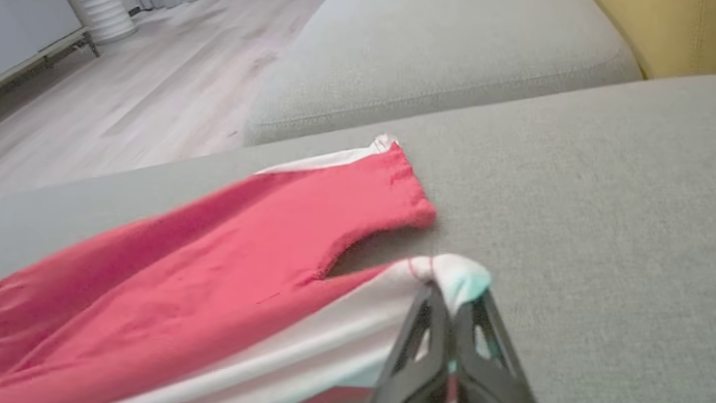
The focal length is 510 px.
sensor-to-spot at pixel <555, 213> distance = 12.8 in.
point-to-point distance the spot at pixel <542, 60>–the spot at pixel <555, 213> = 15.1 in.
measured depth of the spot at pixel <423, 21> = 32.0 in.
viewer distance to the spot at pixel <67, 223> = 20.2 in.
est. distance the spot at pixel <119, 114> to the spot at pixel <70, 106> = 16.4 in.
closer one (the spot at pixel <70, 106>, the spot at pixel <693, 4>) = The spot at pixel <693, 4>.
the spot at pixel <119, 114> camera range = 84.5 in.
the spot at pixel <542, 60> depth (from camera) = 25.2 in.
